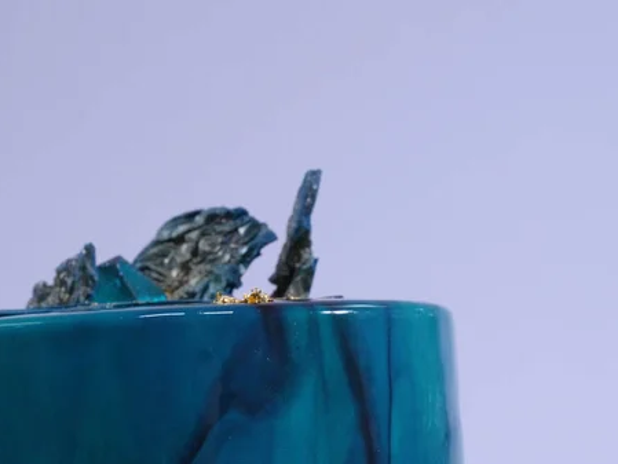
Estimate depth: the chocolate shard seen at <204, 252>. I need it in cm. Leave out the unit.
51.5
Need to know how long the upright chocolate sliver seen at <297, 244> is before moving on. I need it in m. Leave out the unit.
0.036
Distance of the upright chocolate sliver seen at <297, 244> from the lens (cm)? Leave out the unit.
49.5
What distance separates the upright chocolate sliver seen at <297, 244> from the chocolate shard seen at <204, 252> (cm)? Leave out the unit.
3.4
